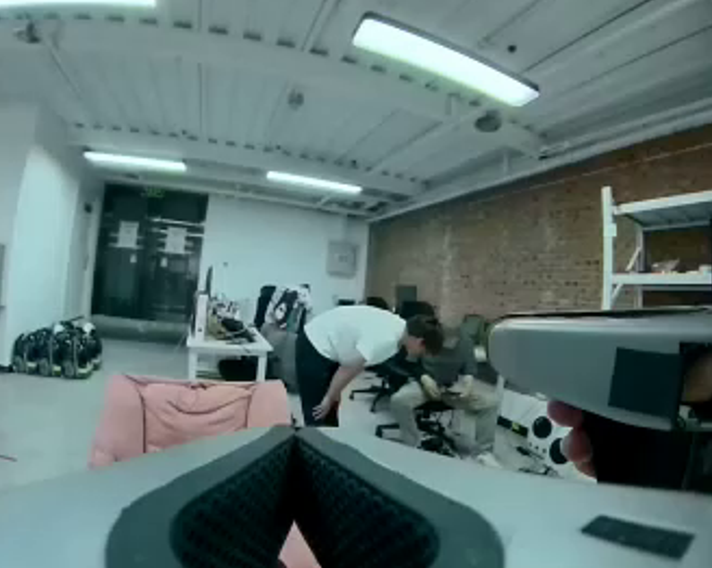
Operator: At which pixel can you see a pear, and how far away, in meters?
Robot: pear not found
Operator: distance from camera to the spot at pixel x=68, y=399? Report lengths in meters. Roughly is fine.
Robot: 2.0 m
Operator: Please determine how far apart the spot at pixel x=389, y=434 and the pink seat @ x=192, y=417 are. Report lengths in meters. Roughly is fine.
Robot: 2.1 m
